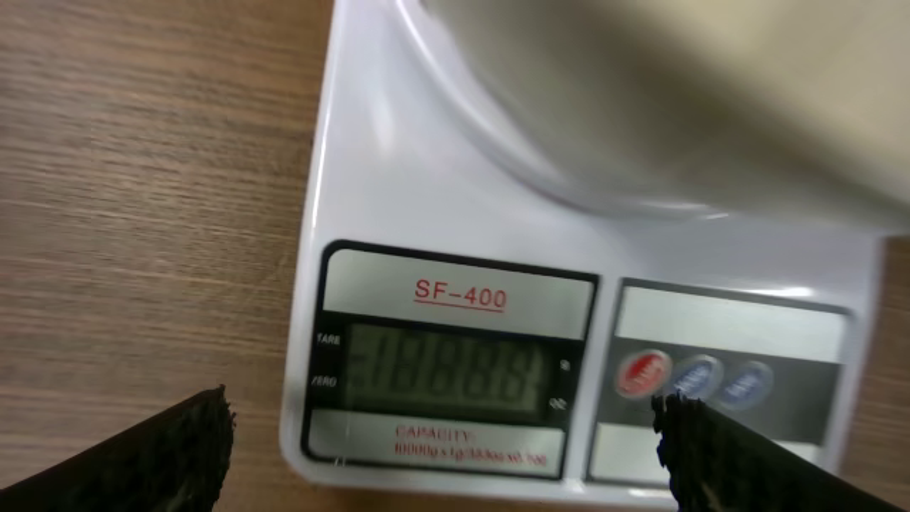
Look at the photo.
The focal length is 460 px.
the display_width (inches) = 0.8
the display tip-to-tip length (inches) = 2.0
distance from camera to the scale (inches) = 4.5
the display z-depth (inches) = 4.4
